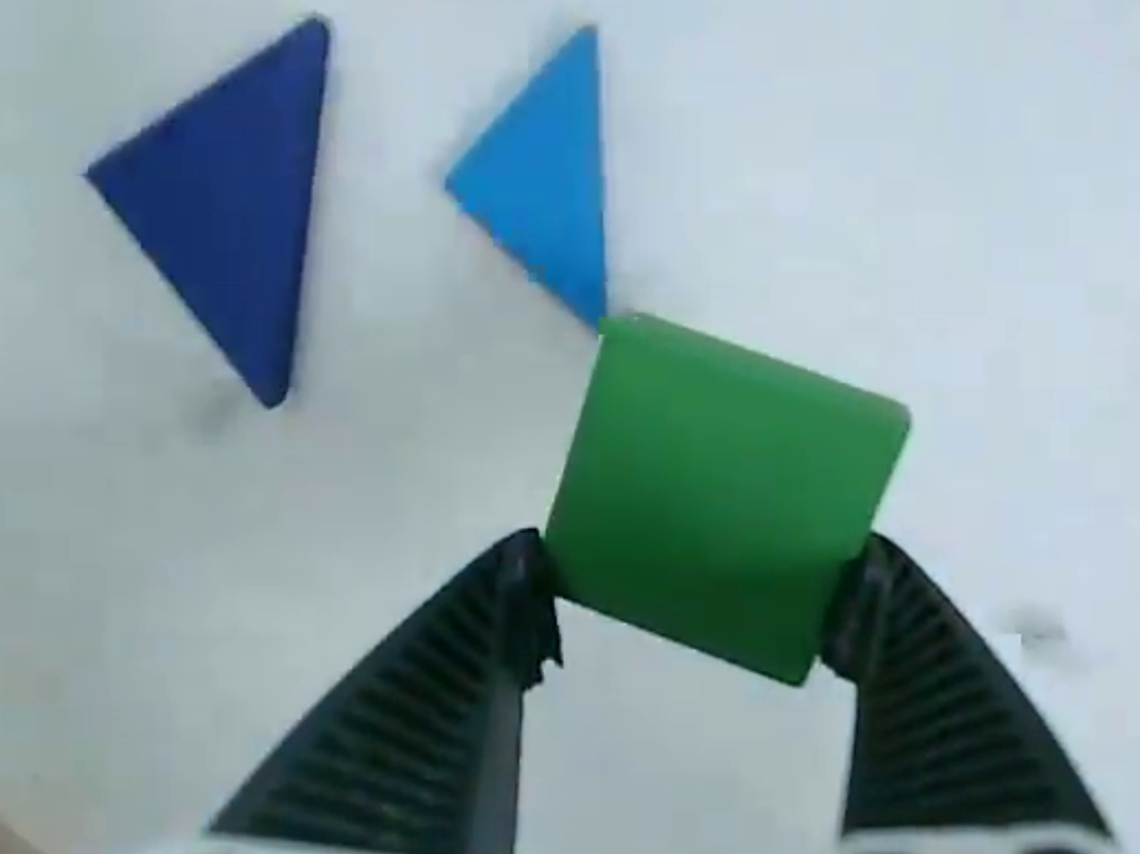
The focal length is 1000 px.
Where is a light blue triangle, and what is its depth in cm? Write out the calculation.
Location: (542, 172)
Edges: (445, 181), (601, 177)
Apparent size = sqrt((601 - 445)^2 + (181 - 177)^2) = 156 px
Physical size ≈ 2.5 cm
Depth = focal length * physical size / apparent size = 1000 * 2.5 / 156 = 16.0 cm
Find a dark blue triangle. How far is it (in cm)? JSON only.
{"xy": [225, 185], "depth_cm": 16.2}
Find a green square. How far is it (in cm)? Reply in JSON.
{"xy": [725, 485], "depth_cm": 12.0}
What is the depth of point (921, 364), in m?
0.17
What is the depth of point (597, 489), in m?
0.12
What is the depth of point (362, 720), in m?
0.09
